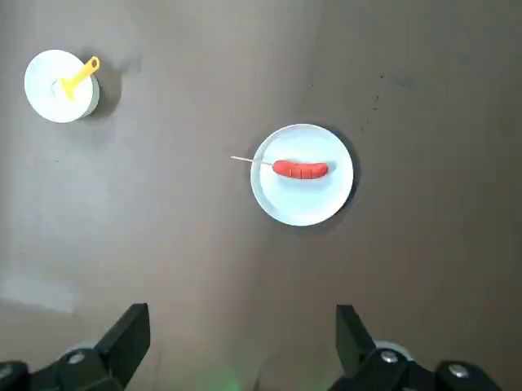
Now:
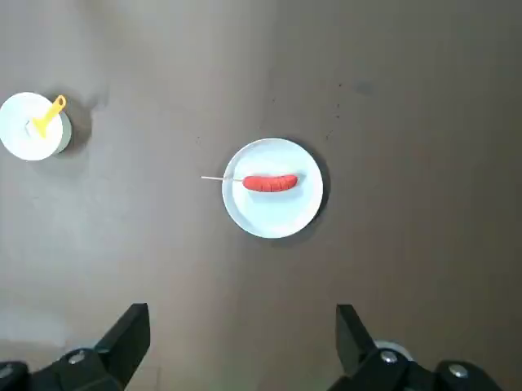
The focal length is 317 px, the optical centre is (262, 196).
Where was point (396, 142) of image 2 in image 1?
[432, 141]
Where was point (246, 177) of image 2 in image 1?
[277, 162]
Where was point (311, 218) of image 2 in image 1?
[338, 209]
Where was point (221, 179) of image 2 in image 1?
[250, 161]
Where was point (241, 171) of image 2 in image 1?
[272, 155]
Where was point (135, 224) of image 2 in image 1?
[157, 198]
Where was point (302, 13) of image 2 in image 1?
out of view
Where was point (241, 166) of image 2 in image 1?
[271, 150]
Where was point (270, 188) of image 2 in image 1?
[300, 175]
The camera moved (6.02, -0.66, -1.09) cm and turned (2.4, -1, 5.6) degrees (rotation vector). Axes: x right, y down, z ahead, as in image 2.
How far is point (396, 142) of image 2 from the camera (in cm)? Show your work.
In image 1: (432, 141)
Lens distortion: small
Corrected for the turn = (432, 141) rotated by (-2.4, 1, -5.6) degrees = (432, 138)
Parallax in x = 432 − 396 = 36 px
Pixels from centre = 432 − 262 = 170 px
Depth = (focal length × move right − pixels from centre × move ahead) ÷ parallax = (317 × 6.02 − 170 × (-1.09)) ÷ 36 = (1908.34 − (-185.3)) ÷ 36 = 2093.64 ÷ 36 = 58.2 cm
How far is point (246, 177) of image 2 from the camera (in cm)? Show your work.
In image 1: (277, 162)
Lens distortion: small
Corrected for the turn = (277, 162) rotated by (-2.4, 1, -5.6) degrees = (280, 174)
Parallax in x = 280 − 246 = 34 px
Pixels from centre = 280 − 262 = 18 px
Depth = (focal length × move right − pixels from centre × move ahead) ÷ parallax = (317 × 6.02 − 18 × (-1.09)) ÷ 34 = (1908.34 − (-19.62)) ÷ 34 = 1927.96 ÷ 34 = 56.7 cm
